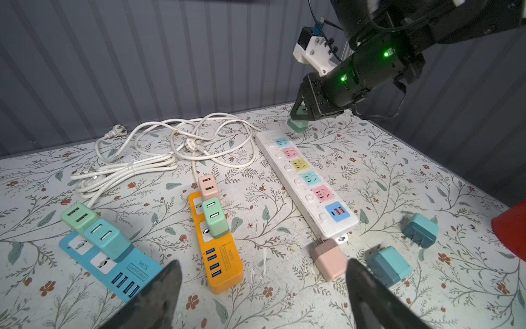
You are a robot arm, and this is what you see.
[request] The power strip @ 327,215: how wide (centimeters)?
[reply] approximately 8.1 cm
[request] How long is the power strip @ 327,215, as best you can tell (centimeters)?
[reply] approximately 30.4 cm
[request] Check which of the teal plug @ 214,215 and the power strip @ 327,215 is farther from the camera.
[reply] the power strip
[request] Could you work out the distance between the power strip @ 327,215 and the teal plug @ 214,215 (centimeters)?
[reply] approximately 19.6 cm
